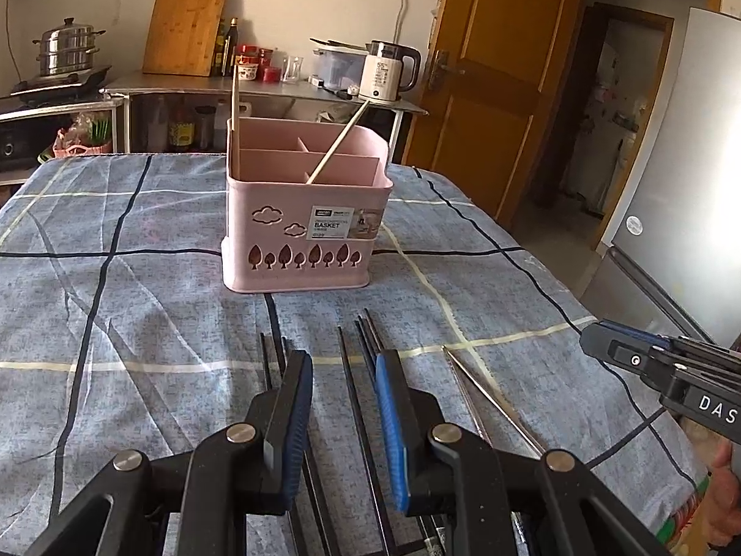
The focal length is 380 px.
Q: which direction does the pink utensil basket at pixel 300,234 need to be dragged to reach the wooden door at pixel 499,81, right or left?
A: right
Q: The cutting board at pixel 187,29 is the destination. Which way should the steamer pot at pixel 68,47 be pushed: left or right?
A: right
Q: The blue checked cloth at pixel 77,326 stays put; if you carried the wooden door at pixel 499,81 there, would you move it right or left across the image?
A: left
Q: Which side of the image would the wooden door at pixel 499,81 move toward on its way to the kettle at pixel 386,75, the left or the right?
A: left
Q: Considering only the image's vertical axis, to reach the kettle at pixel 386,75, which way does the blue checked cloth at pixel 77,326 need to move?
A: up
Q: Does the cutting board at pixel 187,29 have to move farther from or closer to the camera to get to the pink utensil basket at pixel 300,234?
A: closer
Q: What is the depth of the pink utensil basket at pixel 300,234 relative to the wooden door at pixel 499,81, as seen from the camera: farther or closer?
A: closer
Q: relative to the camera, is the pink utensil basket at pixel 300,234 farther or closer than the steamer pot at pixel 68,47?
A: closer
